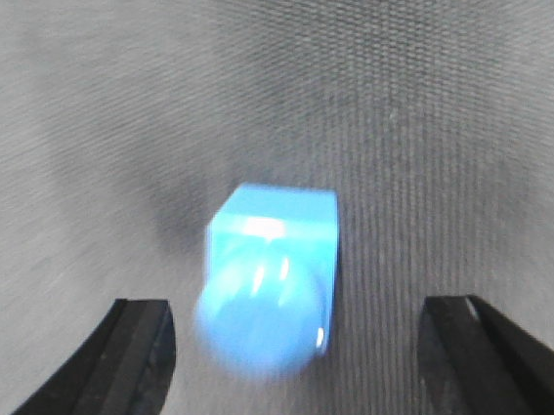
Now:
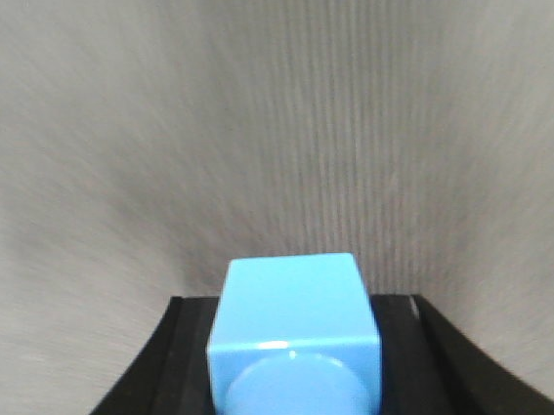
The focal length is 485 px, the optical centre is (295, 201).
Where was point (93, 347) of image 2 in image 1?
[105, 273]
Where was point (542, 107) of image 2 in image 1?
[535, 37]
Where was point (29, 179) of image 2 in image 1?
[52, 105]
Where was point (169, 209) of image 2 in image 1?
[179, 137]
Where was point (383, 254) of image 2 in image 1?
[381, 185]
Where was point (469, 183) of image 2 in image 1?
[464, 113]
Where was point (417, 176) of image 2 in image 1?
[414, 106]
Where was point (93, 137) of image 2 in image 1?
[111, 65]
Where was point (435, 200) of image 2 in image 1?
[431, 131]
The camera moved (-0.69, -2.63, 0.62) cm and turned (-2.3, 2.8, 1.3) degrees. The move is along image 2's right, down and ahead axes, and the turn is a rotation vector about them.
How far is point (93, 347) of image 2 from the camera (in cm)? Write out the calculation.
Same point in image 1: (105, 273)
Lens distortion: small
Without the rotation = (105, 273) rotated by (2.3, -2.8, -1.3) degrees = (80, 259)
Disparity in y = 259 − 347 = -88 px
Pixels from centre = 259 − 201 = 58 px
Depth = (focal length × move down − pixels from centre × move ahead) ÷ disparity = (485 × (-2.63) − 58 × 0.62) ÷ (-88) = (-1275.55 − 35.96) ÷ (-88) = -1311.51 ÷ (-88) = 14.9 cm
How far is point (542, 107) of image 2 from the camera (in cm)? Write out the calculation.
Same point in image 1: (535, 37)
Lens distortion: small
Without the rotation = (535, 37) rotated by (2.3, -2.8, -1.3) degrees = (505, 14)
Disparity in y = 14 − 107 = -93 px
Pixels from centre = 14 − 201 = -187 px
Depth = (focal length × move down − pixels from centre × move ahead) ÷ disparity = (485 × (-2.63) − (-187) × 0.62) ÷ (-93) = (-1275.55 − (-115.94)) ÷ (-93) = -1159.61 ÷ (-93) = 12.5 cm
